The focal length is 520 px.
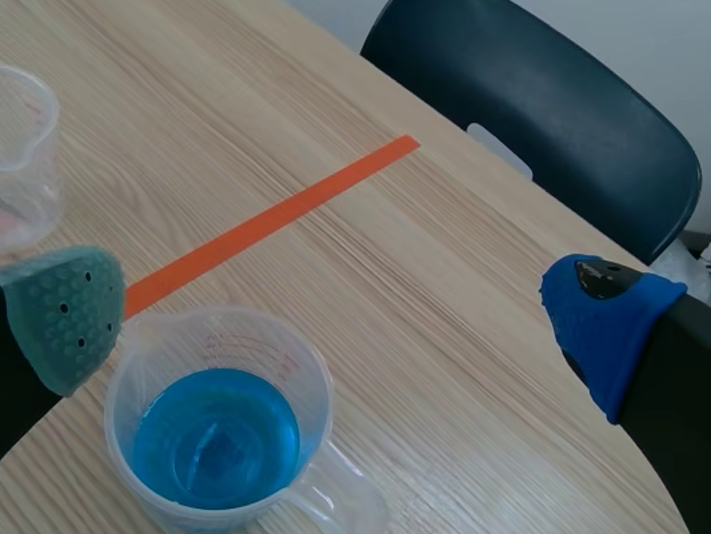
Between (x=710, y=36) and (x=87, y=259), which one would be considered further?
(x=710, y=36)

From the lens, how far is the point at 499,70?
1.969 feet

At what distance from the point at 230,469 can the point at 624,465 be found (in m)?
0.26

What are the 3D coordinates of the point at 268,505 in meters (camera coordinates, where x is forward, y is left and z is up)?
(0.201, 0.033, -0.091)

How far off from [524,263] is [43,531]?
1.218 ft

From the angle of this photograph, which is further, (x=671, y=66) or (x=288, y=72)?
(x=671, y=66)

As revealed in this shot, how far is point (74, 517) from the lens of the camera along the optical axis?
0.853 feet

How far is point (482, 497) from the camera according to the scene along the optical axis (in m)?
0.31

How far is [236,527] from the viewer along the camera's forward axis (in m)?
0.27

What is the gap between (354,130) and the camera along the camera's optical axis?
1.627 feet

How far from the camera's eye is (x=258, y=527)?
275 millimetres

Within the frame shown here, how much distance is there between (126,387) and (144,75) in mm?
343

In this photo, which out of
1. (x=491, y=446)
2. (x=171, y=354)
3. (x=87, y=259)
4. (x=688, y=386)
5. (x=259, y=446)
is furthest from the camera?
(x=491, y=446)

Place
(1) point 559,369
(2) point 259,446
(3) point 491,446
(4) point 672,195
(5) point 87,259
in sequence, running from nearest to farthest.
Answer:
1. (5) point 87,259
2. (2) point 259,446
3. (3) point 491,446
4. (1) point 559,369
5. (4) point 672,195

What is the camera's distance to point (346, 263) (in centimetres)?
39.6

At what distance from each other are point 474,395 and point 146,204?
0.884 ft

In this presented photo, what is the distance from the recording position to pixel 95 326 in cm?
10.2

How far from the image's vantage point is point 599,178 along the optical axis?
55.5cm

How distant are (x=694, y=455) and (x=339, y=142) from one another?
0.43m

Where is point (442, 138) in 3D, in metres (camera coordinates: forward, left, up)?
(0.523, -0.088, 0.130)

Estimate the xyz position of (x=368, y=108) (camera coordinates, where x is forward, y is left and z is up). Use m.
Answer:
(0.523, -0.014, 0.159)

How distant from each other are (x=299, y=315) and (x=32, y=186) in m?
0.17

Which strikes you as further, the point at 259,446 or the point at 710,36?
the point at 710,36
